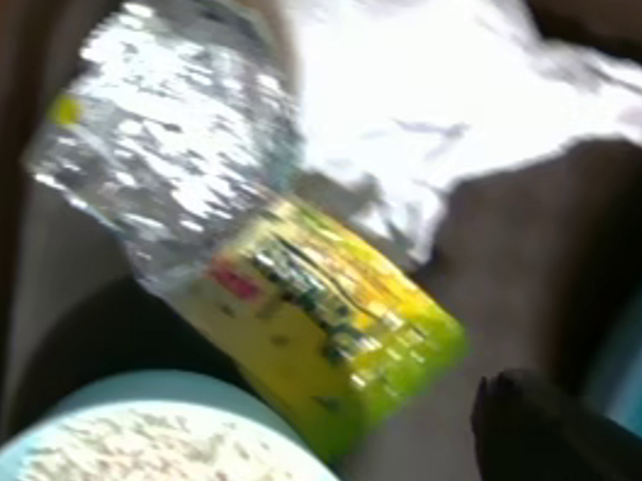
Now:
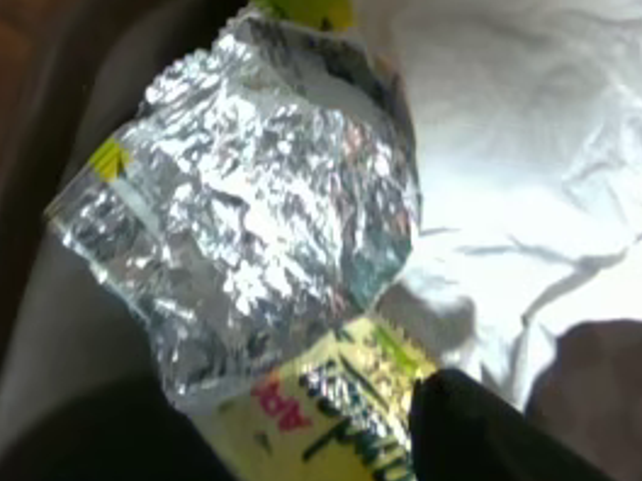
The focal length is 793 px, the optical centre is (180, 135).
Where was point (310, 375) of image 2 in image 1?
[255, 253]
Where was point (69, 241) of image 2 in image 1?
[47, 180]
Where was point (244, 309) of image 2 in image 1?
[195, 211]
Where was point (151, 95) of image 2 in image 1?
[86, 54]
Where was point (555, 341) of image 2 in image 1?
[443, 195]
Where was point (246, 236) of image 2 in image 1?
[186, 153]
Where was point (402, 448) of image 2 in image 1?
[340, 300]
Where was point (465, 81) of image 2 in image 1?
[328, 3]
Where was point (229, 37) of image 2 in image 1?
[132, 0]
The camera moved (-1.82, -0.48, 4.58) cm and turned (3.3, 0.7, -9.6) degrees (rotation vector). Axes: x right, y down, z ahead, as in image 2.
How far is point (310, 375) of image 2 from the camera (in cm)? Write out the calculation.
Same point in image 1: (255, 253)
Lens distortion: small
With the camera's turn undone = (255, 253) rotated by (-3.3, -0.7, 9.6) degrees = (221, 310)
Parallax in x = 221 − 310 = -89 px
Pixels from centre = 221 − 180 = 41 px
Depth = (focal length × move right − pixels from centre × move ahead) / parallax = (793 × (-1.82) − 41 × 4.58) / (-89) = (-1443.26 − 187.78) / (-89) = -1631.04 / (-89) = 18.3 cm
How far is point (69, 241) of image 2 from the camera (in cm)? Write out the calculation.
Same point in image 1: (47, 180)
Lens distortion: small
With the camera's turn undone = (47, 180) rotated by (-3.3, -0.7, 9.6) degrees = (27, 202)
Parallax in x = 27 − 69 = -42 px
Pixels from centre = 27 − 180 = -153 px
Depth = (focal length × move right − pixels from centre × move ahead) / parallax = (793 × (-1.82) − (-153) × 4.58) / (-42) = (-1443.26 − (-700.74)) / (-42) = -742.52 / (-42) = 17.7 cm
